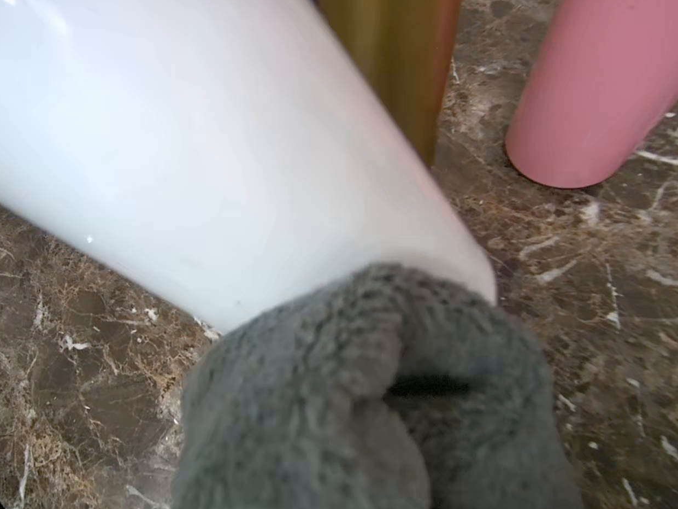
Range to the spot at pixel column 638, row 403 (m)? Use a full sentence. Measured from the camera, the spot at pixel column 638, row 403 is 0.206 meters away.
Which one is more in the foreground, the spot at pixel column 128, row 416 or the spot at pixel column 39, row 198? Use a full sentence. Looking at the spot at pixel column 128, row 416 and the spot at pixel column 39, row 198, the camera sits closer to the spot at pixel column 39, row 198.
Please tell me the depth of the spot at pixel column 582, row 361 as seen from the camera. [m] Use a full sentence. In this image, the depth of the spot at pixel column 582, row 361 is roughly 0.215 meters.
What's the 3D distance the spot at pixel column 128, row 416 to the spot at pixel column 582, row 361 (m)? Use a full sentence. The Euclidean distance from the spot at pixel column 128, row 416 to the spot at pixel column 582, row 361 measures 0.274 meters.
From the camera, how far is the spot at pixel column 522, row 112 (m)? Use a full sentence. From the look of it, the spot at pixel column 522, row 112 is 0.238 meters from the camera.
Where along the depth axis is the spot at pixel column 413, row 88, counting from the camera (m)? Use a full sentence. The estimated depth of the spot at pixel column 413, row 88 from the camera is 0.194 meters.
Does the spot at pixel column 476, row 150 fall at a range of less than 0.1 meters from the camera? Yes or no? no
